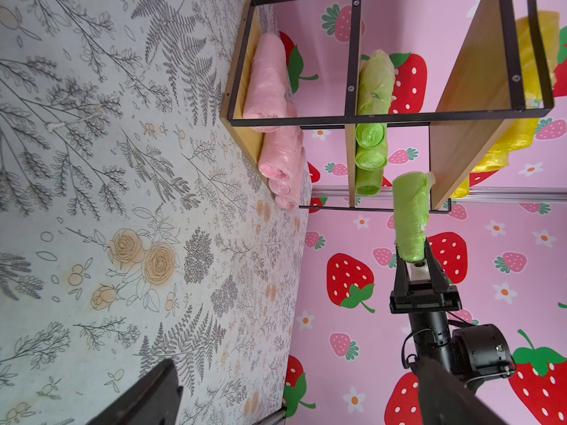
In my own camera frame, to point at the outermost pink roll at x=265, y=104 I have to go up.
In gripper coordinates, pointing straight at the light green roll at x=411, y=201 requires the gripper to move down.
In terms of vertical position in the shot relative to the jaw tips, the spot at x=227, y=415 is further down.
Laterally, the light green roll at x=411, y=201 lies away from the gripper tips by 6.0 inches to the right.
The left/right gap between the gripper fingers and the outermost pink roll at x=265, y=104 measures 2.0 inches to the left.
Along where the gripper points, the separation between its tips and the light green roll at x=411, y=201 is 10.3 inches.
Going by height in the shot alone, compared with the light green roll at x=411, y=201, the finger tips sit lower.
